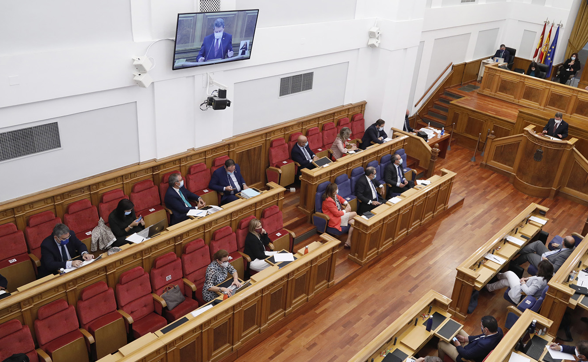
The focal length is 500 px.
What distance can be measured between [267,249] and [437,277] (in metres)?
2.33

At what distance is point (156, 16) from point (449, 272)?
4834mm

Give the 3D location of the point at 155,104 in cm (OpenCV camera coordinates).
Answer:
(-167, -93, 619)

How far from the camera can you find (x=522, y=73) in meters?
11.1

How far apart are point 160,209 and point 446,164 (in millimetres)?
5842

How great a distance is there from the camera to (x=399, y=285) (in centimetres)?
627

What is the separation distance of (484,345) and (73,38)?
5.07m

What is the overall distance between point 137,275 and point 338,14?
549 centimetres

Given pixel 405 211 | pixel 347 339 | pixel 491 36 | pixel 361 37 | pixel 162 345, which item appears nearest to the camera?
pixel 162 345

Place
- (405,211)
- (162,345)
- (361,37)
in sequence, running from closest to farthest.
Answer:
(162,345) < (405,211) < (361,37)

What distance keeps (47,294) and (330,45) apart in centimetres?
570

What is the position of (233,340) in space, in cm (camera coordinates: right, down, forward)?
(-59, 158, 494)

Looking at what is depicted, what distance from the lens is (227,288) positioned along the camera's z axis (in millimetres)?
4944

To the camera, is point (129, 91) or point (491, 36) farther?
point (491, 36)

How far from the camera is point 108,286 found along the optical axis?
190 inches

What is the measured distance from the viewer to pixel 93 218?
226 inches

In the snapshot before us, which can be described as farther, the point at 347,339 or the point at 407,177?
the point at 407,177

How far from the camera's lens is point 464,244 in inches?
285

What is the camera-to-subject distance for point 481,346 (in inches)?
178

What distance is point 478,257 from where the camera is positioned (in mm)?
5866

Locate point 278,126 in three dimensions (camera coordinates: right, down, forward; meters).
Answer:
(-0.24, -0.84, 7.83)

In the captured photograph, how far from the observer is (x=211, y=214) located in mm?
5607

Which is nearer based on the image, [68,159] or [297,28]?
[68,159]
